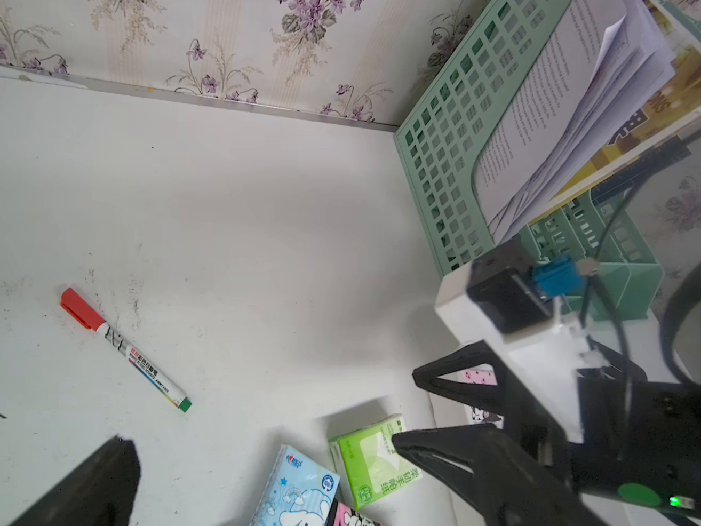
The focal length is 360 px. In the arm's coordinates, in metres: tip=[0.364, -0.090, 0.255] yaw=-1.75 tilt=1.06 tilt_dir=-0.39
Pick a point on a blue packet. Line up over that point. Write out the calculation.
Blue packet: pixel (288, 523)
Spot straight below the gripper: (203, 475)
Gap right in the picture ≈ 0.067 m
Gap up in the picture ≈ -0.031 m
Picture right, in the arm's axes = (cos(yaw), sin(yaw)) = (cos(-1.75), sin(-1.75)) = (-0.178, -0.984)
Picture up, in the arm's axes = (-sin(yaw), cos(yaw)) = (0.984, -0.178)
Move = gap right × picture right + gap up × picture up = 0.067 × (-0.178, -0.984) + (-0.031) × (0.984, -0.178) = (-0.042, -0.060) m
Target = tip + move = (0.364, -0.090) + (-0.042, -0.060) = (0.322, -0.150) m
Distance to move = √((-0.042)² + (-0.060)²) = 0.073 m
Lined up before moving (within 0.02 m)? 0.073 ≥ 0.02, so no
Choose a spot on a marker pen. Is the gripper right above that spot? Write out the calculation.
Marker pen: pixel (75, 305)
Spot straight below the gripper: (203, 475)
Gap right in the picture ≈ -0.126 m
Gap up in the picture ≈ 0.117 m
Picture right, in the arm's axes = (cos(yaw), sin(yaw)) = (cos(-1.75), sin(-1.75)) = (-0.178, -0.984)
Picture up, in the arm's axes = (-sin(yaw), cos(yaw)) = (0.984, -0.178)
Move = gap right × picture right + gap up × picture up = -0.126 × (-0.178, -0.984) + 0.117 × (0.984, -0.178) = (0.138, 0.103) m
Target = tip + move = (0.364, -0.090) + (0.138, 0.103) = (0.502, 0.013) m
Distance to move = √(0.138² + 0.103²) = 0.172 m
Lined up (within 0.02 m)? 0.172 ≥ 0.02, so no
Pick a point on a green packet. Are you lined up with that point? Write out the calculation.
Green packet: pixel (366, 456)
Spot straight below the gripper: (203, 475)
Gap right in the picture ≈ 0.140 m
Gap up in the picture ≈ 0.013 m
Picture right, in the arm's axes = (cos(yaw), sin(yaw)) = (cos(-1.75), sin(-1.75)) = (-0.178, -0.984)
Picture up, in the arm's axes = (-sin(yaw), cos(yaw)) = (0.984, -0.178)
Move = gap right × picture right + gap up × picture up = 0.140 × (-0.178, -0.984) + 0.013 × (0.984, -0.178) = (-0.012, -0.140) m
Target = tip + move = (0.364, -0.090) + (-0.012, -0.140) = (0.352, -0.230) m
Distance to move = √((-0.012)² + (-0.140)²) = 0.141 m
Lined up (within 0.02 m)? 0.141 ≥ 0.02, so no
